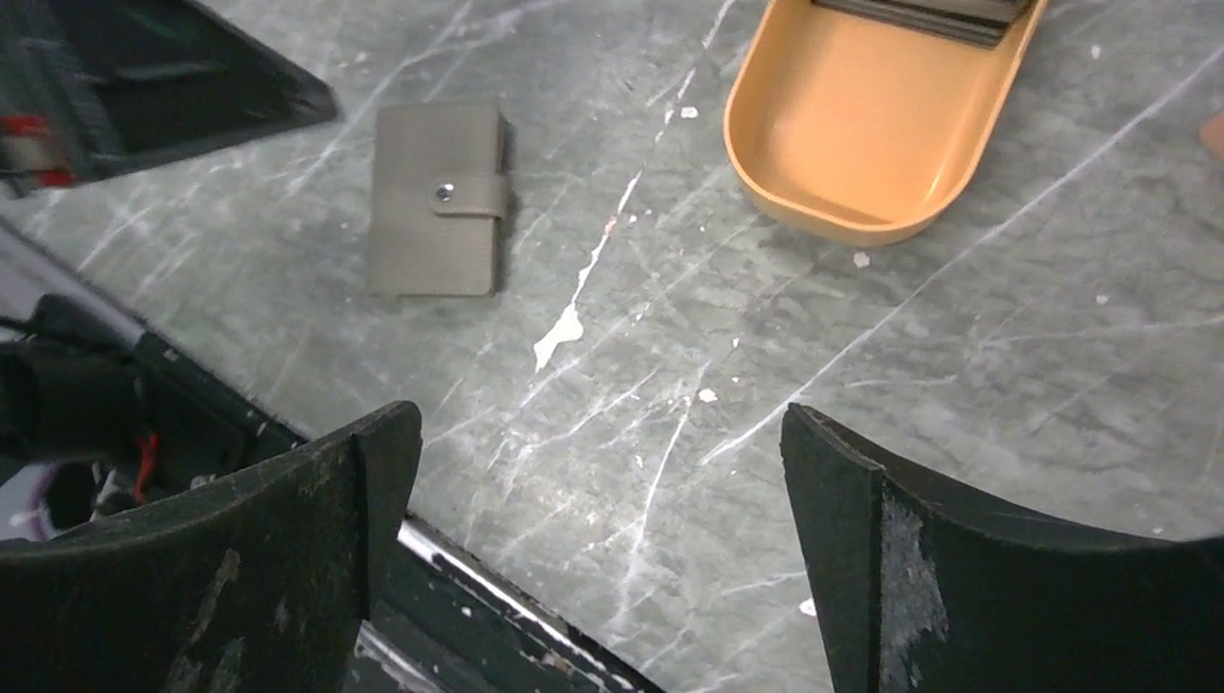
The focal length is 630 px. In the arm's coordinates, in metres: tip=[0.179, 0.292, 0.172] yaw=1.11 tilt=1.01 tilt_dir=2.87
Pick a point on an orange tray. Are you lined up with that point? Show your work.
Orange tray: at (865, 104)
Going straight down, the gripper lands at: (707, 418)
Error right in the image ≈ 0.077 m
Error up in the image ≈ 0.144 m
Image right, in the arm's axes = (cos(yaw), sin(yaw)) = (cos(1.11), sin(1.11)) = (0.445, 0.896)
Image up, in the arm's axes = (-sin(yaw), cos(yaw)) = (-0.896, 0.445)
Move = error right × image right + error up × image up = 0.077 × (0.445, 0.896) + 0.144 × (-0.896, 0.445) = (-0.095, 0.133) m
New position = tip + move = (0.179, 0.292) + (-0.095, 0.133) = (0.084, 0.425) m
Distance to move = √((-0.095)² + 0.133²) = 0.163 m
Lined up (within 0.02 m)? 0.163 ≥ 0.02, so no
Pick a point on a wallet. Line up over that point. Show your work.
Wallet: at (439, 198)
Going straight down, the gripper lands at: (707, 418)
Error right in the image ≈ -0.144 m
Error up in the image ≈ 0.119 m
Image right, in the arm's axes = (cos(yaw), sin(yaw)) = (cos(1.11), sin(1.11)) = (0.445, 0.896)
Image up, in the arm's axes = (-sin(yaw), cos(yaw)) = (-0.896, 0.445)
Move = error right × image right + error up × image up = -0.144 × (0.445, 0.896) + 0.119 × (-0.896, 0.445) = (-0.171, -0.076) m
New position = tip + move = (0.179, 0.292) + (-0.171, -0.076) = (0.008, 0.216) m
Distance to move = √((-0.171)² + (-0.076)²) = 0.187 m
Lined up to begin with (within 0.02 m)? 0.187 ≥ 0.02, so no
